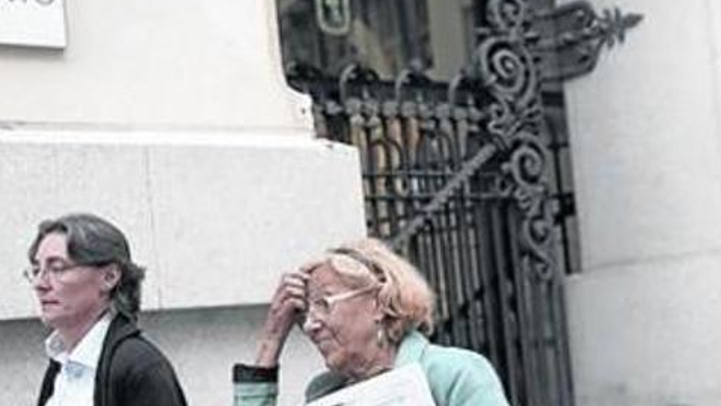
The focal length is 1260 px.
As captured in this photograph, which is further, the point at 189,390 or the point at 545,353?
the point at 545,353

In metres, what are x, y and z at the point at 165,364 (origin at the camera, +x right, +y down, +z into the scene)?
(-0.49, 0.41, 3.17)

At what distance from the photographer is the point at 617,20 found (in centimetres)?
796

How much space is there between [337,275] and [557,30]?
18.9 ft

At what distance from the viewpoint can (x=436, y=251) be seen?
8102 millimetres

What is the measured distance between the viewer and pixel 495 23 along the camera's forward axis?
328 inches

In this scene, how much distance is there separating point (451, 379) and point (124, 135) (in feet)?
9.90

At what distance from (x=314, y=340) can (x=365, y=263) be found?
0.22 metres

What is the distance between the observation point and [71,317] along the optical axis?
3.20 metres

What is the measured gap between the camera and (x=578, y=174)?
8.27m

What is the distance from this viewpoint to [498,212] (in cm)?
840

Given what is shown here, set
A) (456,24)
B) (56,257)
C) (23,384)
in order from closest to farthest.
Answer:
(56,257), (23,384), (456,24)

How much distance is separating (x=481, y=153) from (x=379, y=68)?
4.70 metres

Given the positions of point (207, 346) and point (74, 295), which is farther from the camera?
point (207, 346)

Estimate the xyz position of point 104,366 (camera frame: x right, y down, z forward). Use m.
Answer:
(-0.64, 0.41, 3.11)

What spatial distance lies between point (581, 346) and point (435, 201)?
55.3 inches

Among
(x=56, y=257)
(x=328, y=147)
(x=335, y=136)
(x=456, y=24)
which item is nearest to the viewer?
(x=56, y=257)

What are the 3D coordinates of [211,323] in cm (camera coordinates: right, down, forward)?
(-67, 54, 563)

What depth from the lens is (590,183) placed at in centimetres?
819

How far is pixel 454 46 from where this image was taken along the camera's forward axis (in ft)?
44.1

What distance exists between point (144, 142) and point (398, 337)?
9.02 ft

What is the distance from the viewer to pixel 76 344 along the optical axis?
3260mm

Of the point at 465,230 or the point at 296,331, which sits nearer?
the point at 296,331
